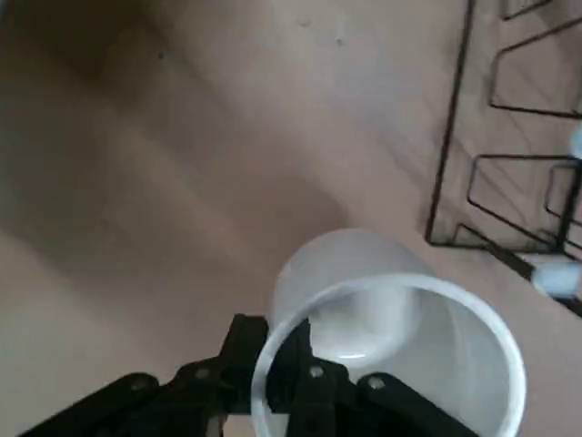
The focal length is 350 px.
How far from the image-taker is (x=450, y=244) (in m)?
0.35

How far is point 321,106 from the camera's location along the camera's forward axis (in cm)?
32.5

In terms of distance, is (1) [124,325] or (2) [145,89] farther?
(1) [124,325]

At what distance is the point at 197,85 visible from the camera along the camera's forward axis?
324mm

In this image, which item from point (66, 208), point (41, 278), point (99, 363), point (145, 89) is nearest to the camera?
point (145, 89)

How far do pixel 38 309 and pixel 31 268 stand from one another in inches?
2.04

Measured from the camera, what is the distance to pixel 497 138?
1.072 feet

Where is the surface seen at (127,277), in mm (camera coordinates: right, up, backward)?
(-183, -61, -386)

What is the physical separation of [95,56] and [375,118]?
26.3cm

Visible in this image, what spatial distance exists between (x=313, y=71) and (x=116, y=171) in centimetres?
21.6

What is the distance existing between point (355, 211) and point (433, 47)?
0.16m

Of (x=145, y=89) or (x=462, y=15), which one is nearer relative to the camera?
(x=462, y=15)

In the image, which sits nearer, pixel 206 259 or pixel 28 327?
pixel 206 259

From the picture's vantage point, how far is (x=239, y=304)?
1.281 ft

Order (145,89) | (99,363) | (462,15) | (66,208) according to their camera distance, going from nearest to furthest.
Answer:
(462,15) < (145,89) < (66,208) < (99,363)

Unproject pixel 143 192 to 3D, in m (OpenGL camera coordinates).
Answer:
(-0.153, 0.030, -0.356)

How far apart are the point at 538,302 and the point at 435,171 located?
0.19 m

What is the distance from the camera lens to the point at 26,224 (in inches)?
14.66

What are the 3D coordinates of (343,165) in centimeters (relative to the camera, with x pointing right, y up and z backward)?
(4.8, 5.5, -34.0)

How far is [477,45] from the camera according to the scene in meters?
0.30

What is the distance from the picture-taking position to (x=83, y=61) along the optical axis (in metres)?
0.32

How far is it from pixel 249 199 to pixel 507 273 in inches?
11.02

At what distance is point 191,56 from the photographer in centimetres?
31.7
